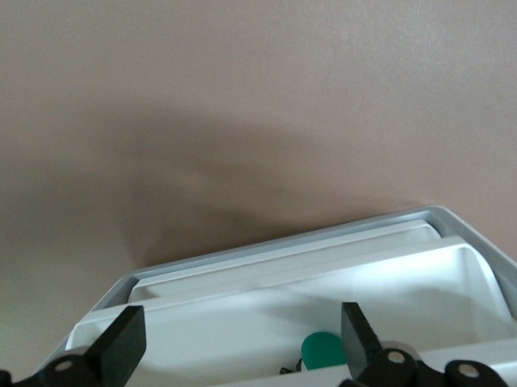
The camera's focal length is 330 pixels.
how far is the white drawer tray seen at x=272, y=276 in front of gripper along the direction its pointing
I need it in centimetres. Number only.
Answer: 3.9
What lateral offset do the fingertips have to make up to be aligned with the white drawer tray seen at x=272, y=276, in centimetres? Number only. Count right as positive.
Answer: 1.4
